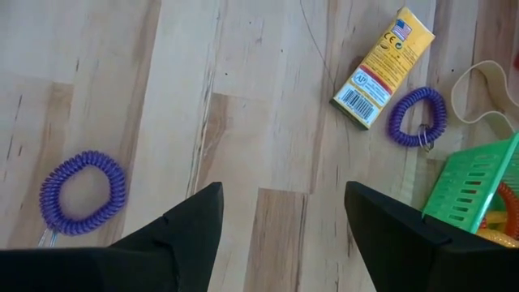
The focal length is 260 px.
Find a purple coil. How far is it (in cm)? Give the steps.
Location: (73, 227)
Opposite edges: (60, 165), (103, 222)
Size in pixels = sqrt((103 - 60)**2 + (222 - 165)**2) = 71 px
Real size ~ 4.5 cm
Depth = focal length * real size / size in pixels = 260 * 4.5 / 71 = 16.5 cm
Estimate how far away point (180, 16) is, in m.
0.185
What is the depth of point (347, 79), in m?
0.199
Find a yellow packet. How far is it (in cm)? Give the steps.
Location: (361, 100)
Opposite edges: (367, 54), (401, 81)
Size in pixels = sqrt((401 - 367)**2 + (81 - 54)**2) = 43 px
Real size ~ 3.4 cm
Depth = focal length * real size / size in pixels = 260 * 3.4 / 43 = 20.6 cm
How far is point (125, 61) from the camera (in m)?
0.177
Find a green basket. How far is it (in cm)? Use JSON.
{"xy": [480, 166], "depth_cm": 18.8}
